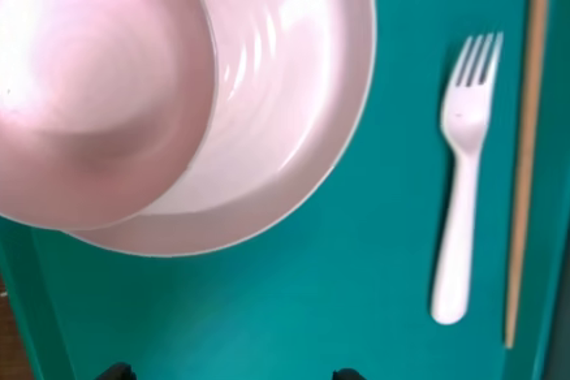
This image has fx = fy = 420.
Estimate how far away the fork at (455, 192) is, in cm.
22.8
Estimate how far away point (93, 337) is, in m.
0.246
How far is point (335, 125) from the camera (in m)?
0.200
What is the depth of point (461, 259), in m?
0.238
